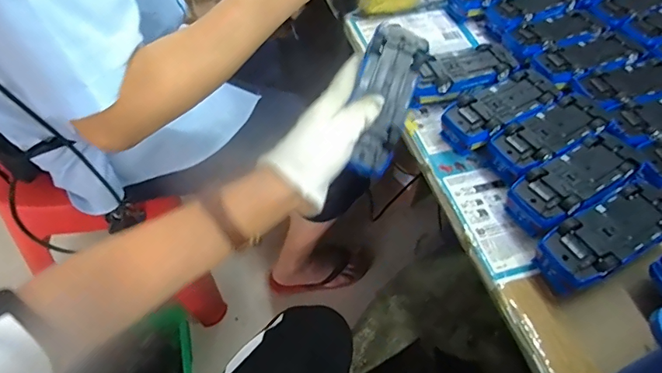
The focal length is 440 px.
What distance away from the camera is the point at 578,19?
1.841 ft

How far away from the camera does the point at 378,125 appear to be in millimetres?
383

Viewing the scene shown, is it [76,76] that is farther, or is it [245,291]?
[245,291]

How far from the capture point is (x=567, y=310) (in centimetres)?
38.6

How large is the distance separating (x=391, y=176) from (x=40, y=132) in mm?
861

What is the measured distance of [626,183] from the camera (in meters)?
0.40

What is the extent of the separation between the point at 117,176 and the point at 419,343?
1.597 feet

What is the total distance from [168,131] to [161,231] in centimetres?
30.3

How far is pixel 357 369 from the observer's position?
0.67 meters

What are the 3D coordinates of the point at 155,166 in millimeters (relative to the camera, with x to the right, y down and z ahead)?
(-251, -28, 636)

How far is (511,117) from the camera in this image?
0.45 m

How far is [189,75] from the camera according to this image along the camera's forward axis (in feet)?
1.44

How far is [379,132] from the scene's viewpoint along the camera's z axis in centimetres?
38.3

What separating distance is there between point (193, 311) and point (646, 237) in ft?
3.16

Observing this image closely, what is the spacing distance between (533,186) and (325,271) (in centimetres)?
77.1

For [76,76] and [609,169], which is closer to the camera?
[76,76]

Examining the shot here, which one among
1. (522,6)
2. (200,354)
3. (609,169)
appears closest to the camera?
(609,169)

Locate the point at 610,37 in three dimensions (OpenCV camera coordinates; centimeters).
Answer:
(33.9, -18.0, 53.8)

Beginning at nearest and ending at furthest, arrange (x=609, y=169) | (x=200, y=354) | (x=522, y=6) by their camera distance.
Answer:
1. (x=609, y=169)
2. (x=522, y=6)
3. (x=200, y=354)

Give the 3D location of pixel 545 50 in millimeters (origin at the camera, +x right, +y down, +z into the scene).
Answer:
(253, -160, 522)

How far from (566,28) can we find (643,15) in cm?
11.9

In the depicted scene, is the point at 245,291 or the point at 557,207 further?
the point at 245,291

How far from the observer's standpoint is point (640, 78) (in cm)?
48.9
